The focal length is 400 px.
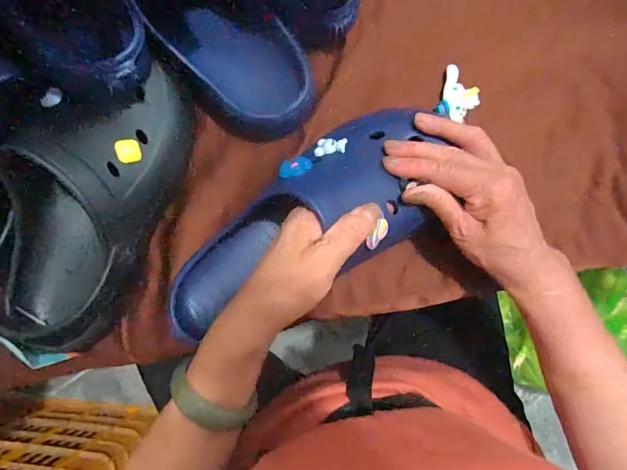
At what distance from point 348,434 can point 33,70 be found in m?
0.354

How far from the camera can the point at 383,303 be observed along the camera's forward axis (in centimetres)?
35.3

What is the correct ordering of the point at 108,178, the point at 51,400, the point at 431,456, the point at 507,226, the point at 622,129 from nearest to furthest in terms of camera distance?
the point at 431,456 → the point at 507,226 → the point at 108,178 → the point at 622,129 → the point at 51,400

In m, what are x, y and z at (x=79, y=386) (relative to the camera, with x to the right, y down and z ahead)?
(-0.574, 0.373, 0.989)

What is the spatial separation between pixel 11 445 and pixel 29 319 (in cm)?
62.0

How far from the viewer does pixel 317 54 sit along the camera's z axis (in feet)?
1.223

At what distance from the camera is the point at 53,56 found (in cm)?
31.0

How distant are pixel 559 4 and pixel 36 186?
493mm

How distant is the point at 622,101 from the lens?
0.351 meters

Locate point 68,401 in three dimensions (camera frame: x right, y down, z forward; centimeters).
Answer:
(-59.4, 40.3, 97.5)

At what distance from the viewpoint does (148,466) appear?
279 millimetres

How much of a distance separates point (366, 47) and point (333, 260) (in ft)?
0.789

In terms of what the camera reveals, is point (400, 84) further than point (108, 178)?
Yes

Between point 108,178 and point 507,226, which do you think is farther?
point 108,178

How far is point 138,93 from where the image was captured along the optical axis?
0.333 metres

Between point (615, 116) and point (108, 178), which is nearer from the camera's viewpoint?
point (108, 178)

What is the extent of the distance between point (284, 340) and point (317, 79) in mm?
699

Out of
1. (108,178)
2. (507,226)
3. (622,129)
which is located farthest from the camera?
(622,129)

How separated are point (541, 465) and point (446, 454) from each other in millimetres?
51

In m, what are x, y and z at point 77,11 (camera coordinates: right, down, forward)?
(-0.180, -0.171, 0.307)

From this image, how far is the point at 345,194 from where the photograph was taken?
298 millimetres

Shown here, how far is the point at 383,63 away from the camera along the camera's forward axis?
1.264ft

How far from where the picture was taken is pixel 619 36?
36.1 centimetres
